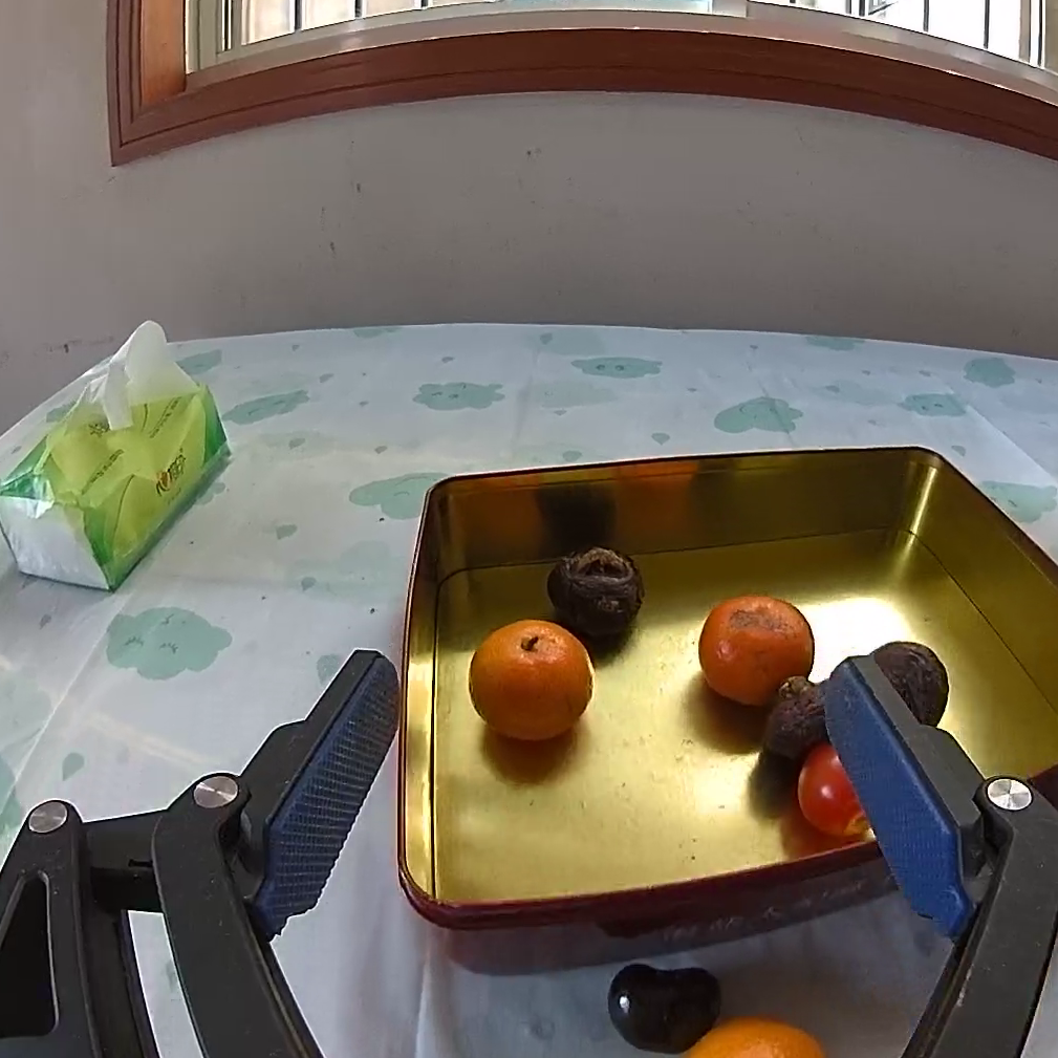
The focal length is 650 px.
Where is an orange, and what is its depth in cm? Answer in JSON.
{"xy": [529, 675], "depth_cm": 19.4}
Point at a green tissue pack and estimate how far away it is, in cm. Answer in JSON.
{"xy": [96, 491], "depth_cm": 24.3}
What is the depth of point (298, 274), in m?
0.661
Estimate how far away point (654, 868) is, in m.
0.167
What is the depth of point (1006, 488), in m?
0.354
